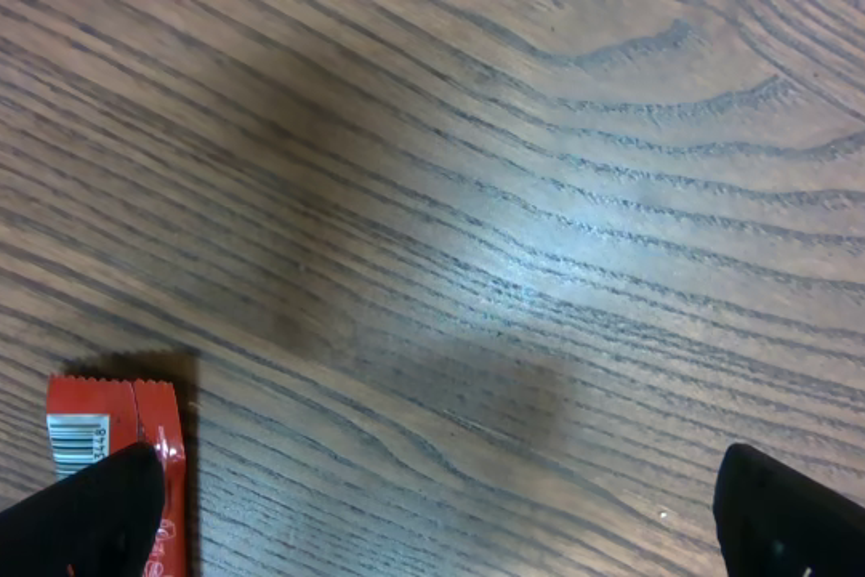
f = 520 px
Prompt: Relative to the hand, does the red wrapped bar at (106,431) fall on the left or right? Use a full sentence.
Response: Relative to the gripper, the red wrapped bar at (106,431) is on the left.

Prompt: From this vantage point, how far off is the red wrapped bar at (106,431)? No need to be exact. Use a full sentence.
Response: The red wrapped bar at (106,431) is at a depth of 13 cm.

